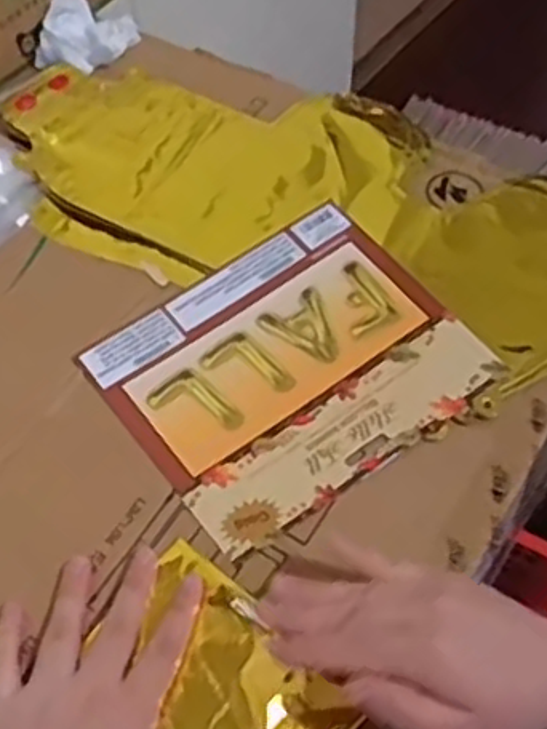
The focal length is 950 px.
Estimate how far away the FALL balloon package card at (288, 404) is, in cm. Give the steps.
Opposite edges: (153, 465), (420, 286)
Actual size ≈ 18.2 cm
Size in the image = sqrt((420 - 153)^2 + (465 - 286)^2) = 321 px
Distance from the camera = focal length * actual size / size in the image = 950 * 18.2 / 321 = 53.9 cm
